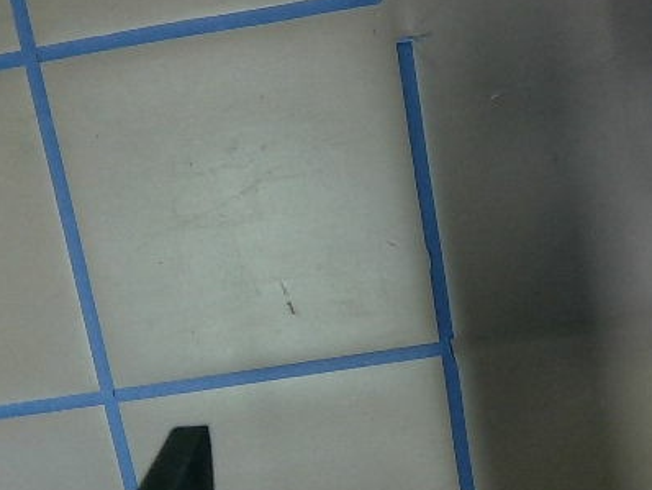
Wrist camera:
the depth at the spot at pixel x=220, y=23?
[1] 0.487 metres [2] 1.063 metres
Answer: 1
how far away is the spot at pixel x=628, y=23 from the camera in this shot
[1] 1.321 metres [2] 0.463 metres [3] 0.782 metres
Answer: 2
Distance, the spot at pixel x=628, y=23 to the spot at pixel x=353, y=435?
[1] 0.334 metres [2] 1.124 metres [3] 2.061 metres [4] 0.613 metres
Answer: 1
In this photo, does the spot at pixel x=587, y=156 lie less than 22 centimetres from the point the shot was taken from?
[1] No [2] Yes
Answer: 1
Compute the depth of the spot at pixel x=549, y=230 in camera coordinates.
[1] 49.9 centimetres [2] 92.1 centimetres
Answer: 1
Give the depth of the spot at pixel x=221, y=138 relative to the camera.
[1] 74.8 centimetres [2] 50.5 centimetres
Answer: 2
